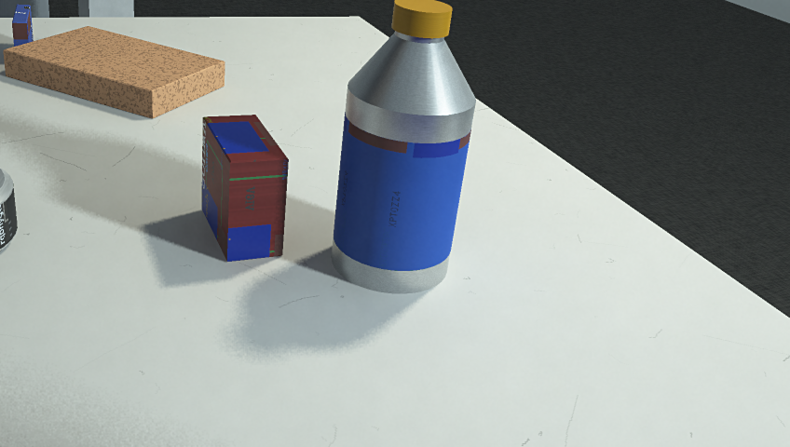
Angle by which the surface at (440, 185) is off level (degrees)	90
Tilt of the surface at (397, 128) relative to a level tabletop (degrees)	90
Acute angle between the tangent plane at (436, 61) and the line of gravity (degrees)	36
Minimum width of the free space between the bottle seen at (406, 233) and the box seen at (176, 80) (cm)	22
